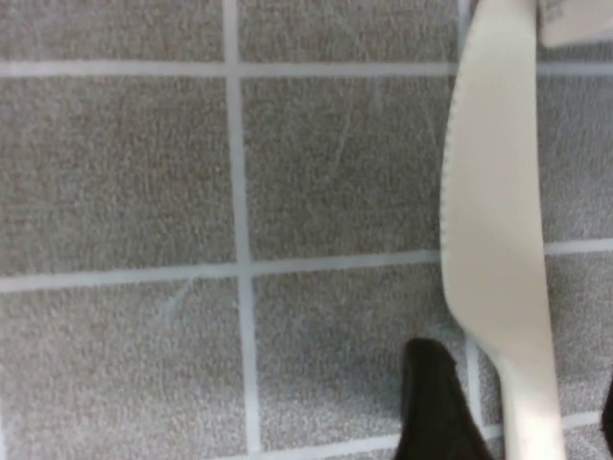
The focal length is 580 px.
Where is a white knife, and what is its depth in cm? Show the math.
Position in the image: (498, 239)
Opposite edges: (440, 235), (541, 228)
Apparent size = √((541 − 440)² + (235 − 228)²) = 101 px
Actual size ≈ 2.1 cm
Distance = focal length × actual size ÷ apparent size = 580 × 2.1 ÷ 101 = 12.1 cm
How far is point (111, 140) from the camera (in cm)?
10.9
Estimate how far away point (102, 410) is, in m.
0.112
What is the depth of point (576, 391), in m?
0.126
